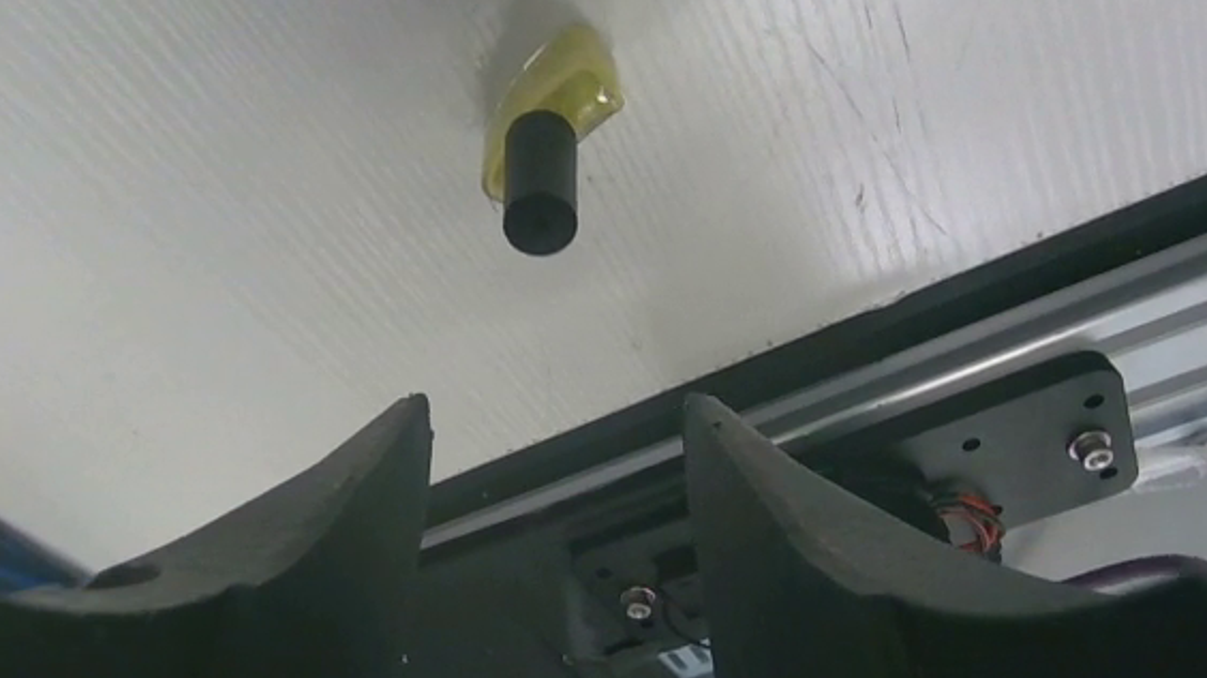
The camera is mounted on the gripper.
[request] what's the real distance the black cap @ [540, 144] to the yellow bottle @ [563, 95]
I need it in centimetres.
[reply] 1.7 cm
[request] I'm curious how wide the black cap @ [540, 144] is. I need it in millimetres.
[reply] 13 mm
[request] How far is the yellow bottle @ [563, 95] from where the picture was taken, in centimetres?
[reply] 18.2 cm
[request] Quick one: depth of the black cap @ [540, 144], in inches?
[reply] 6.7 in
